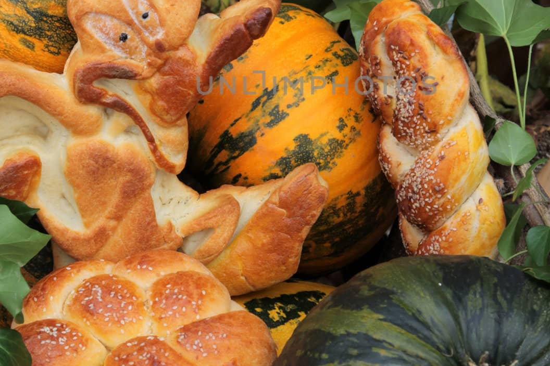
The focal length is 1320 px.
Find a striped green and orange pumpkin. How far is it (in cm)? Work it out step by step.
Pixel: (298, 132)
Opposite edges: (255, 42), (360, 254)
Size in the image = √((360 - 255)² + (254 - 42)²) = 237 px
True size ≈ 20.9 cm
Distance = focal length × true size / size in the image = 1320 × 20.9 / 237 = 116.4 cm
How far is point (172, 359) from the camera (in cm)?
90.6
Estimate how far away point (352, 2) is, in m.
1.167
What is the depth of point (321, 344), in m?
0.919
